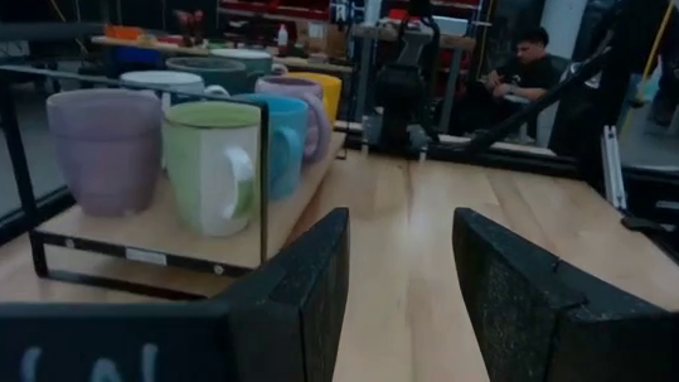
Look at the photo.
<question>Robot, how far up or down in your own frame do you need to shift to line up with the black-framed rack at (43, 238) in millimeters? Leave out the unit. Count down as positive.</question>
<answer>119</answer>
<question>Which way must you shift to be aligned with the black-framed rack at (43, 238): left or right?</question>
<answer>left</answer>
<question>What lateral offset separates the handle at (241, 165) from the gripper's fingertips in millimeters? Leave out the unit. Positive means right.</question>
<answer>-110</answer>
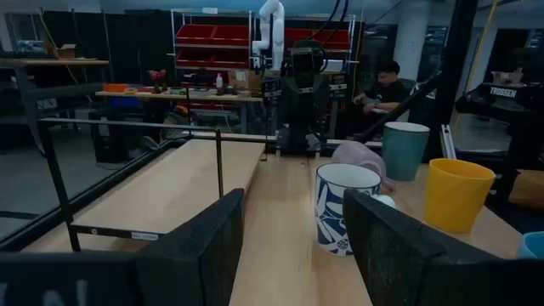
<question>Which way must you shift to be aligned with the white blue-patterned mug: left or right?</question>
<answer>right</answer>
